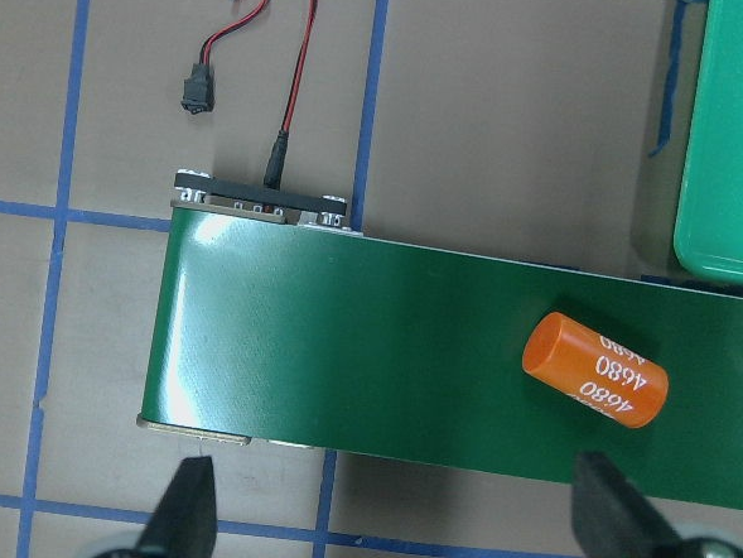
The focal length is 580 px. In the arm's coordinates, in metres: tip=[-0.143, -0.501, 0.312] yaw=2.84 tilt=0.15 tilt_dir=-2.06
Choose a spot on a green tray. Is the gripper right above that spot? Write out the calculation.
Green tray: at (708, 241)
Going straight down, the gripper lands at: (354, 351)
Offset right in the image ≈ 0.295 m
Offset up in the image ≈ 0.074 m
Image right, in the arm's axes = (cos(yaw), sin(yaw)) = (cos(2.84), sin(2.84)) = (-0.955, 0.297)
Image up, in the arm's axes = (-sin(yaw), cos(yaw)) = (-0.297, -0.955)
Move = offset right * image right + offset up * image up = 0.295 * (-0.955, 0.297) + 0.074 * (-0.297, -0.955) = (-0.304, 0.017) m
New position = tip + move = (-0.143, -0.501) + (-0.304, 0.017) = (-0.447, -0.484) m
Length of the move = sqrt((-0.304)^2 + 0.017^2) = 0.304 m
Lined up (within 0.02 m)? 0.304 >= 0.02, so no
